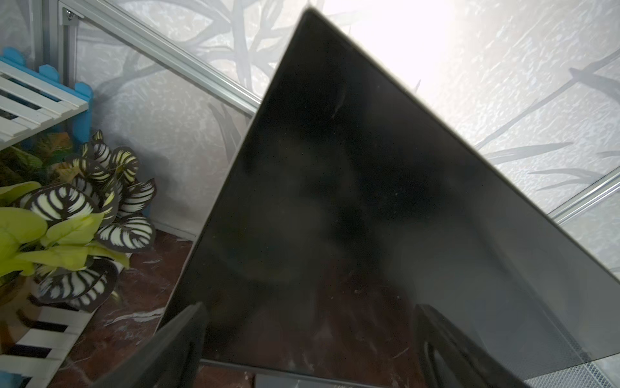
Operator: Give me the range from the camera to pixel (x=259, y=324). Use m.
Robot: 0.229 m
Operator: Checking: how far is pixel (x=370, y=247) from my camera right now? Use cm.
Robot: 16.1 cm
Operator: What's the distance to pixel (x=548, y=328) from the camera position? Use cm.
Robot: 26.3 cm
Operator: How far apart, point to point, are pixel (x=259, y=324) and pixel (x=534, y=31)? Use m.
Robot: 0.638 m
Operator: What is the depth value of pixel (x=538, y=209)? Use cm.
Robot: 14.5 cm
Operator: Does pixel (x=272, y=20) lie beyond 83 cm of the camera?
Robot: no
